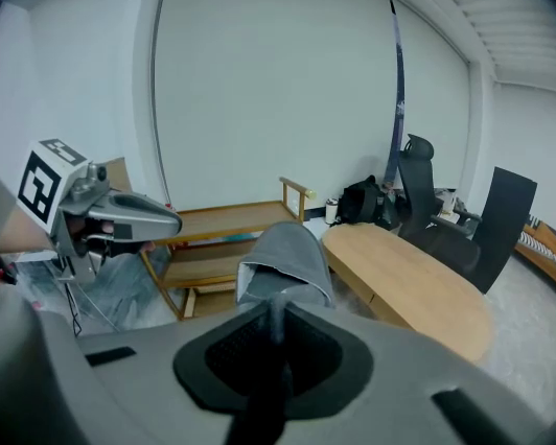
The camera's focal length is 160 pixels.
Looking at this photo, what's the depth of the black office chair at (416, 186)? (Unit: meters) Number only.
0.872
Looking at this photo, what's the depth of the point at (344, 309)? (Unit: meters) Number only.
0.931
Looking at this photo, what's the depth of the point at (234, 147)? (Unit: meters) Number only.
0.854
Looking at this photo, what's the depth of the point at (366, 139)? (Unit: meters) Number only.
1.060
